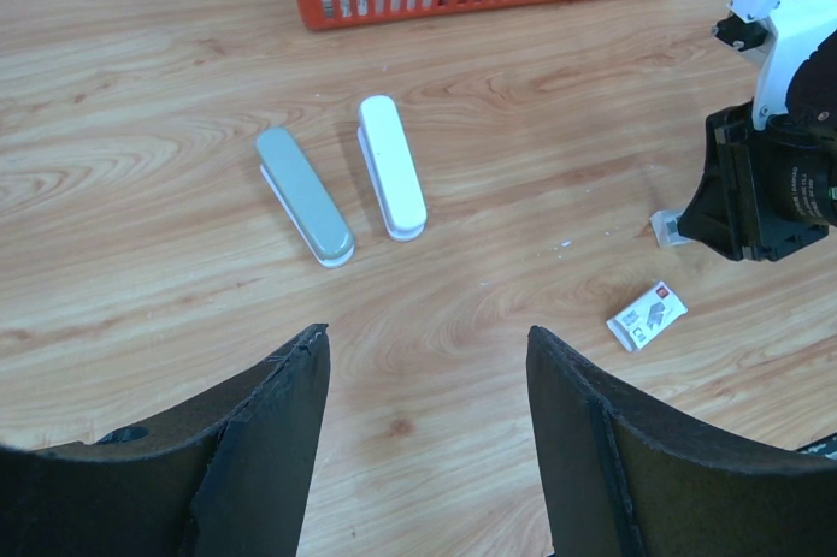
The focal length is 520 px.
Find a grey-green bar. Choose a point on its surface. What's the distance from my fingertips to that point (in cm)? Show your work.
Where the fingertips would meet: at (427, 334), depth: about 14.9 cm
Grey-green bar: at (286, 169), depth: about 36.6 cm
Ahead = object depth - fingertip depth = 36.6 - 14.9 = 21.7 cm
Right of the fingertips: about -10.2 cm
Down from the fingertips: about -9.1 cm
Distance = sqrt(ahead^2 + right^2 + down^2) = sqrt(21.7^2 + (-10.2)^2 + (-9.1)^2) = 25.6 cm
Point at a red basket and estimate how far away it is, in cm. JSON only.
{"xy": [346, 9], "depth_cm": 43.2}
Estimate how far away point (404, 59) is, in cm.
46.1
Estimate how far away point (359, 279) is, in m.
0.399
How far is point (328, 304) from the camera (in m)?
0.391
